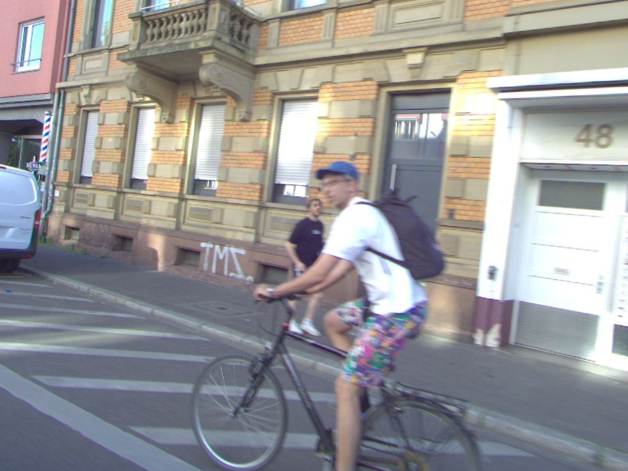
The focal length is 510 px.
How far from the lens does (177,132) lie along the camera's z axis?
38.5ft

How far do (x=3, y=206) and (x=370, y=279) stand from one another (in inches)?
326

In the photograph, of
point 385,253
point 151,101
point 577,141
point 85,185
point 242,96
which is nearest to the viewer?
point 385,253

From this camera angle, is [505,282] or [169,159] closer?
[505,282]

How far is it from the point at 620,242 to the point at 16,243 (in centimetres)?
958

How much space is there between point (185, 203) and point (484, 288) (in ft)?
23.0

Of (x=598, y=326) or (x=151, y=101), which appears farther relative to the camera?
(x=151, y=101)

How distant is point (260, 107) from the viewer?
33.4 ft

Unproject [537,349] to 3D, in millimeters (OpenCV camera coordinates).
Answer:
(3220, 1584, 7217)

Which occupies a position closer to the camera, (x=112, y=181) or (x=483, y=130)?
(x=483, y=130)

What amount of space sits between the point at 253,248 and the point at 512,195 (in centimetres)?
498

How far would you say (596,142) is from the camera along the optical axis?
6.38m

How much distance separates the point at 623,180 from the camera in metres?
6.66

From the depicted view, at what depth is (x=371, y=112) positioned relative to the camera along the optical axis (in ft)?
28.0

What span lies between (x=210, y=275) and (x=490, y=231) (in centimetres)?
583

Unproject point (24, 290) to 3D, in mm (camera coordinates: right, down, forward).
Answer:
(-4657, 850, 8466)

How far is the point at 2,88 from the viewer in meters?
16.8

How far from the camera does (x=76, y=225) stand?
14.0 meters

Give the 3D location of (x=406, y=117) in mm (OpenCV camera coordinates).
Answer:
(1650, -2020, 8987)

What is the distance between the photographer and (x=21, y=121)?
16445 millimetres

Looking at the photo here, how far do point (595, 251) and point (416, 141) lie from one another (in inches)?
155

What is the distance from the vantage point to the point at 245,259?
10034 mm

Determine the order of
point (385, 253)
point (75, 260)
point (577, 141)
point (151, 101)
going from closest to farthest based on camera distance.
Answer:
point (385, 253) < point (577, 141) < point (151, 101) < point (75, 260)
